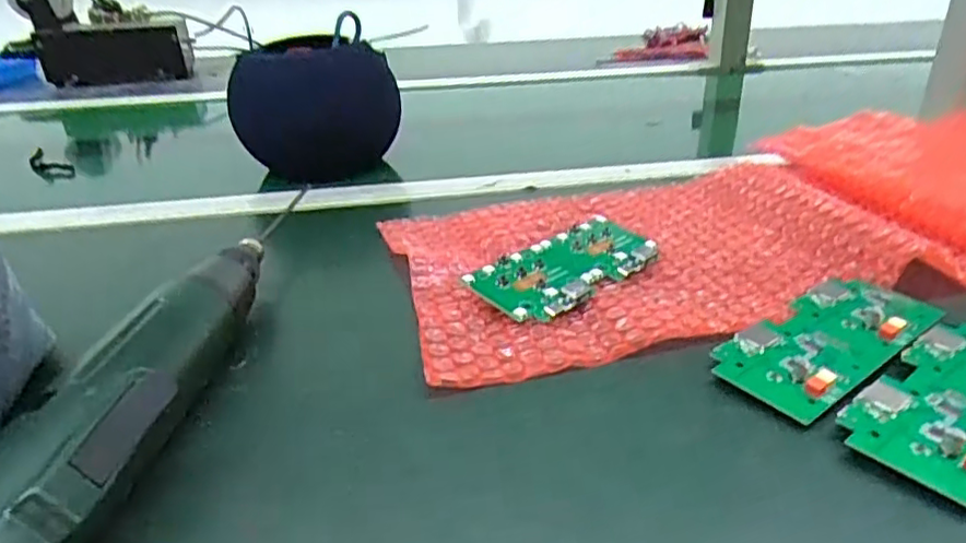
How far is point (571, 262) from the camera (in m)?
0.361
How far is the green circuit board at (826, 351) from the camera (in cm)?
30.4
